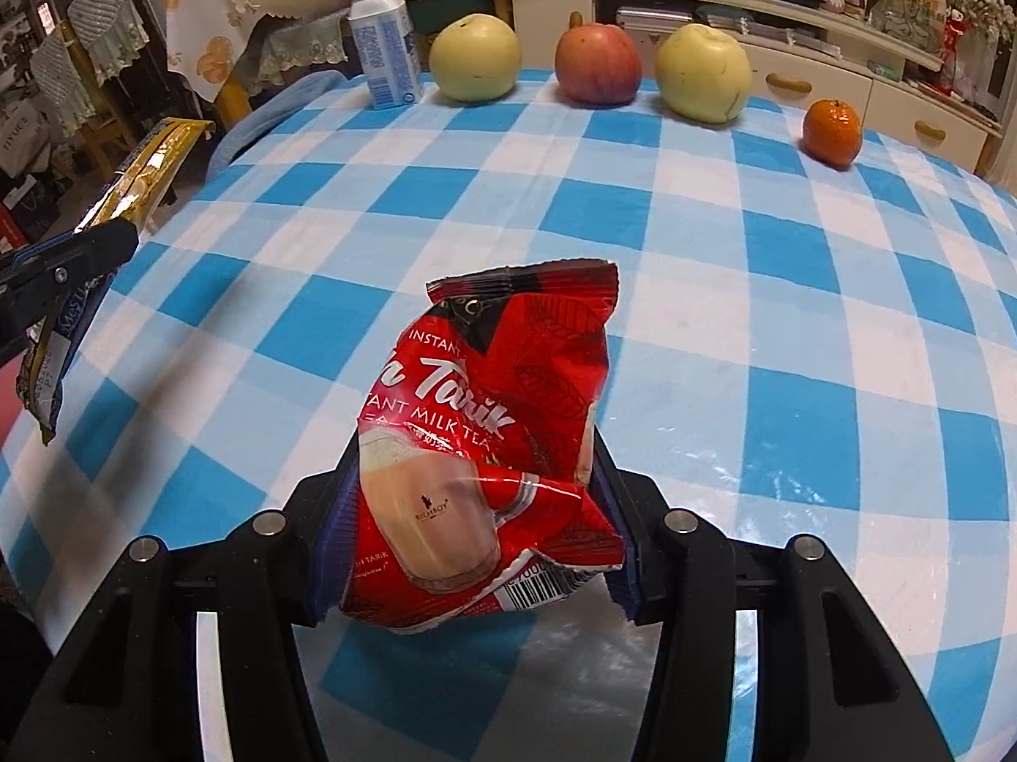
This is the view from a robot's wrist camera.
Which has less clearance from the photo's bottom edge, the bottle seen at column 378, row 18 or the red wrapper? the red wrapper
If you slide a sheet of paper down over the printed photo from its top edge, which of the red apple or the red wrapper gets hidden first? the red apple
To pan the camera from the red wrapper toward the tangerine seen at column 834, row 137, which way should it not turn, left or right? left
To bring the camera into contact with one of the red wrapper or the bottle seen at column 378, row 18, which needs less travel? the red wrapper
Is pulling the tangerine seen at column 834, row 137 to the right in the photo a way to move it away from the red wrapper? yes
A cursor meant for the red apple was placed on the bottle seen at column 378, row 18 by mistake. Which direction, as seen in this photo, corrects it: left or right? right
